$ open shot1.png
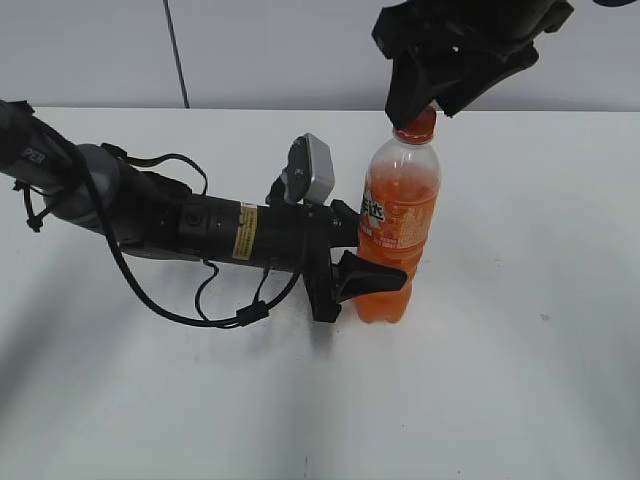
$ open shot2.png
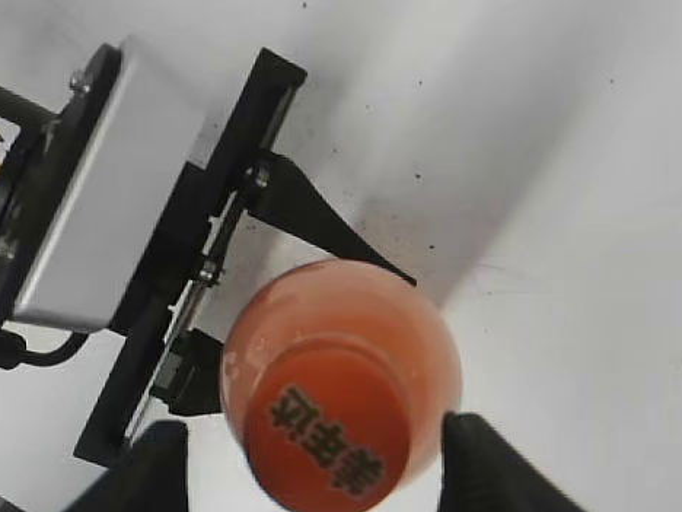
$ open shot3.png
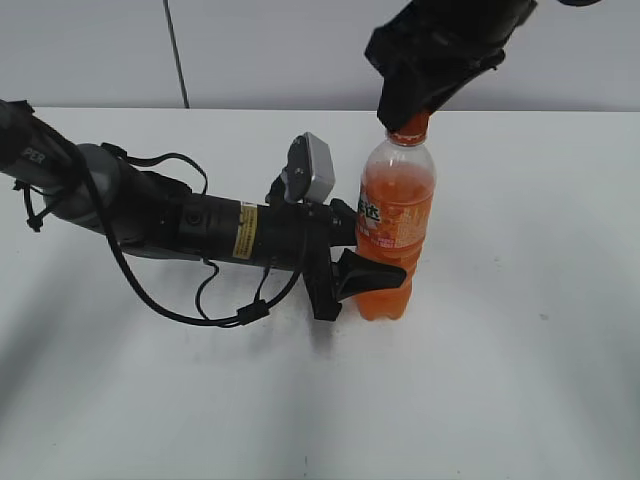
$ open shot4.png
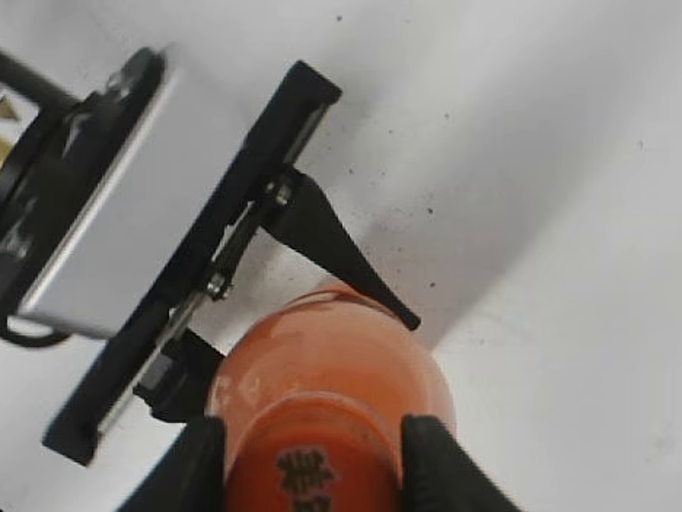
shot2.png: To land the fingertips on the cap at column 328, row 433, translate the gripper 2 mm to the right, 5 mm up and 5 mm forward.
